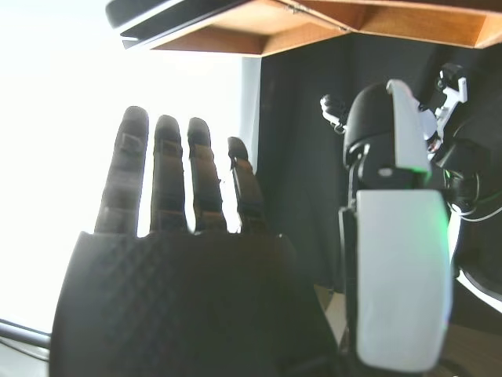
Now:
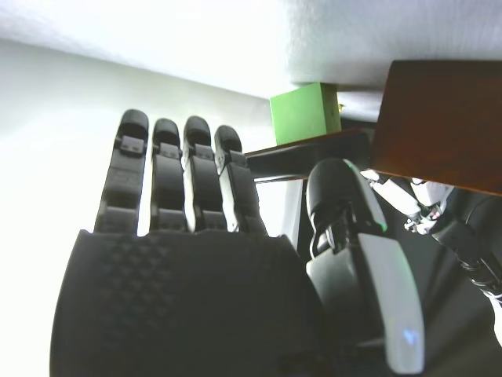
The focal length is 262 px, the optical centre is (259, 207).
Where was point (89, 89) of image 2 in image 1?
out of view
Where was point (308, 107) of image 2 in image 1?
out of view
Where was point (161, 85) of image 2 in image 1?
out of view
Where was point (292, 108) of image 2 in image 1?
out of view
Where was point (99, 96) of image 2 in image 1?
out of view
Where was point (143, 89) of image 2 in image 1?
out of view
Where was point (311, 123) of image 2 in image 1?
out of view
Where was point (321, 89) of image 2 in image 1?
out of view
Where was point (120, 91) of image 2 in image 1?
out of view
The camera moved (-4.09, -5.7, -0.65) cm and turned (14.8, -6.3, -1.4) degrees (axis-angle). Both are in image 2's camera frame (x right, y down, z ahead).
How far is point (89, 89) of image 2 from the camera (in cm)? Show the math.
In image 1: out of view, so can't triangulate
Depth by eye: about 33.2 cm
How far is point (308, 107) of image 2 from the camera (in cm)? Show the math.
In image 1: out of view, so can't triangulate
Depth by eye: about 28.1 cm
